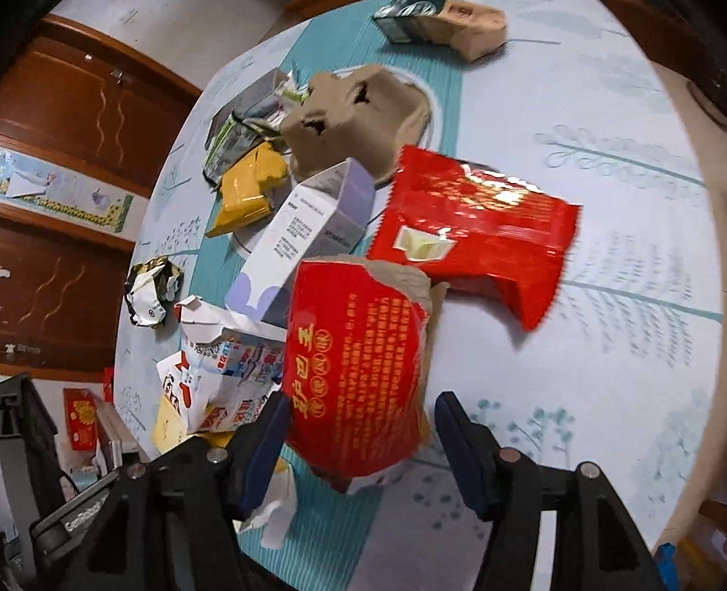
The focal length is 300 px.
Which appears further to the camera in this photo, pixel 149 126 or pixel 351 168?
pixel 149 126

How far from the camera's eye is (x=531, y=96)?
13.7 cm

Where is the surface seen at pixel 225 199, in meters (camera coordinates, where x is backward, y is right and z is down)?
(-0.194, -0.102, -0.073)

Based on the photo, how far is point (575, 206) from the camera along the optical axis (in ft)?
0.382

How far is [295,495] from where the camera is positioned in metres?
0.143

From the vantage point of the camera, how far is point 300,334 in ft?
0.323

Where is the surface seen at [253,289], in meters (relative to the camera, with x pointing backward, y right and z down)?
(-0.154, -0.060, -0.004)

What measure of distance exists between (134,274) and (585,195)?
36.9 centimetres

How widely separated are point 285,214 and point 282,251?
0.85 inches

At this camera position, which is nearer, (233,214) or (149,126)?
(233,214)

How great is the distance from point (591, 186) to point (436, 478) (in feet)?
0.578

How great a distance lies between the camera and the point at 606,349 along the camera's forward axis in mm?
101

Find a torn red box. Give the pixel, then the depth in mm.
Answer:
[356,368], 93 mm

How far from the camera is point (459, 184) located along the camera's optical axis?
0.138 meters

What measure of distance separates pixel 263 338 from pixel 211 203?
197 millimetres

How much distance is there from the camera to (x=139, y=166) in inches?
56.27

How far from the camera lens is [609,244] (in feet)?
0.352

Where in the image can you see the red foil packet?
[476,225]

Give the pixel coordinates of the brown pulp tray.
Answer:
(356, 118)

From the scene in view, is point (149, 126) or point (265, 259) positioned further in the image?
point (149, 126)
